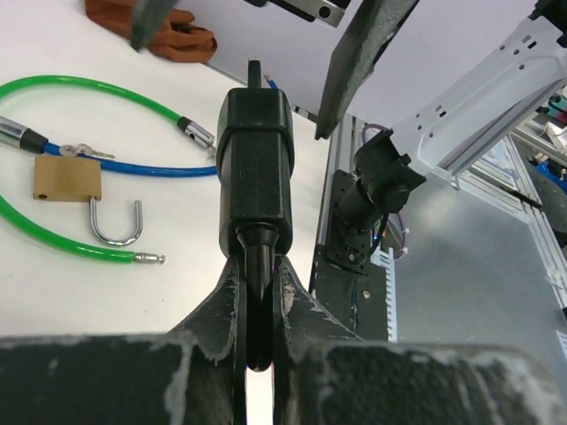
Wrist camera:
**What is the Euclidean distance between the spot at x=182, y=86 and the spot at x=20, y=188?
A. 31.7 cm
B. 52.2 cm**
A

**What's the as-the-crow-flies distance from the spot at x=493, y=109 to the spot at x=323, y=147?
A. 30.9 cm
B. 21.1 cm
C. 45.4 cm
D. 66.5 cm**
A

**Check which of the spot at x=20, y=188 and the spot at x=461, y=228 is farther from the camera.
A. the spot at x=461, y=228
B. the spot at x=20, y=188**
A

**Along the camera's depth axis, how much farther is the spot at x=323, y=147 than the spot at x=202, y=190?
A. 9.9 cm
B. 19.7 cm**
B

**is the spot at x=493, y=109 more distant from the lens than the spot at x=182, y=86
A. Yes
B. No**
B

